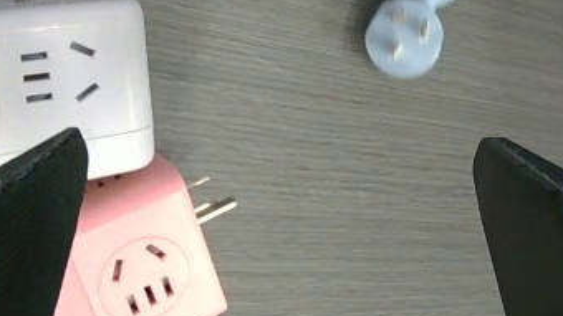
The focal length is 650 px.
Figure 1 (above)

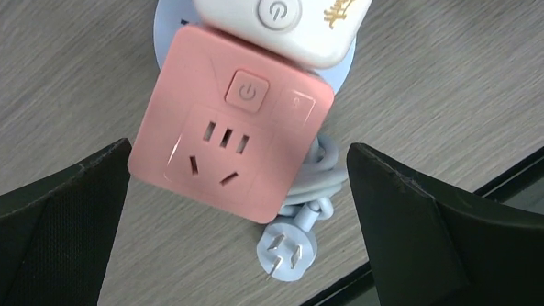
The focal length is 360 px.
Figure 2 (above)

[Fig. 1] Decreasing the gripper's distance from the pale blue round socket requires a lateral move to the right.
